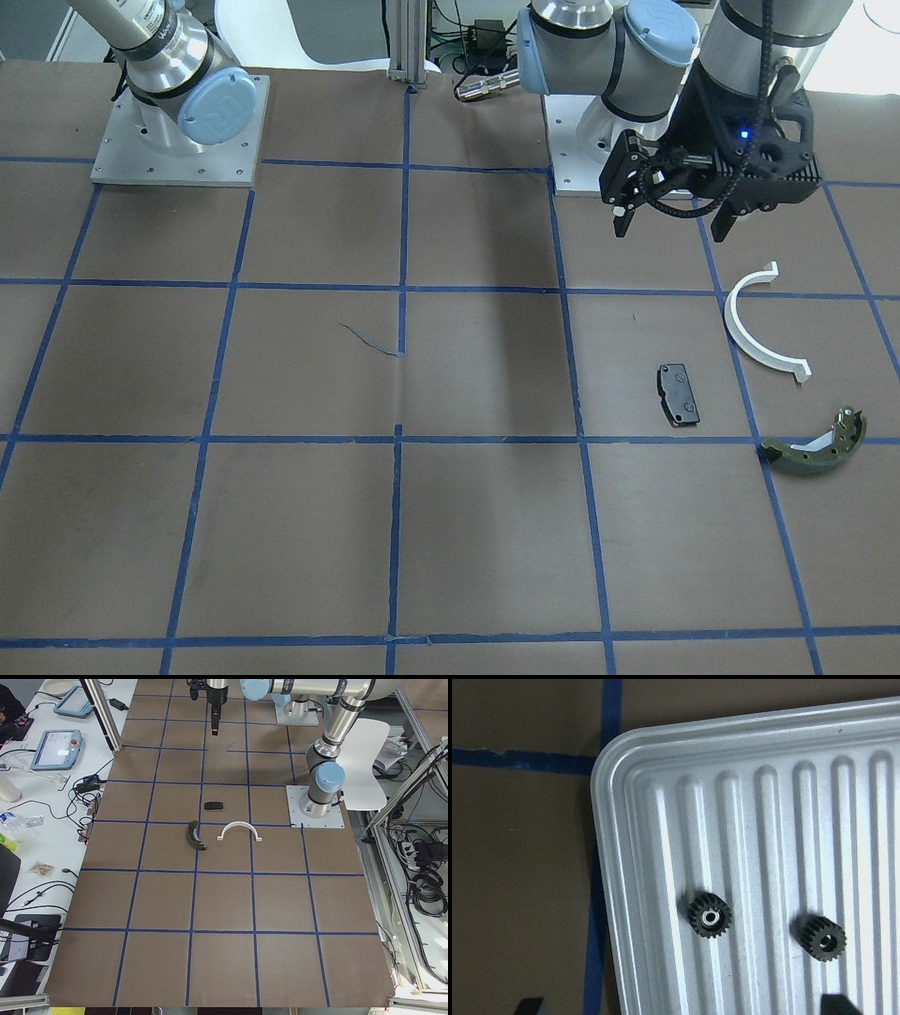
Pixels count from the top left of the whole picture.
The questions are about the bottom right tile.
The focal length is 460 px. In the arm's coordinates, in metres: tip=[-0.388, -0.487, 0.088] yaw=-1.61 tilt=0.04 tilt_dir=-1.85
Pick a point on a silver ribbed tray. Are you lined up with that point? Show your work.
Silver ribbed tray: at (883, 761)
Spot straight below the gripper: (661, 925)
Offset right in the picture ≈ 0.119 m
Offset up in the picture ≈ 0.086 m
Picture right, in the arm's axes = (cos(yaw), sin(yaw)) = (cos(-1.61), sin(-1.61)) = (-0.039, -0.999)
Picture up, in the arm's axes = (-sin(yaw), cos(yaw)) = (0.999, -0.039)
Move = offset right × picture right + offset up × picture up = 0.119 × (-0.039, -0.999) + 0.086 × (0.999, -0.039) = (0.081, -0.122) m
Target = tip + move = (-0.388, -0.487) + (0.081, -0.122) = (-0.307, -0.609) m
Distance to move = √(0.081² + (-0.122)²) = 0.146 m
Lined up (within 0.02 m)? 0.146 ≥ 0.02, so no
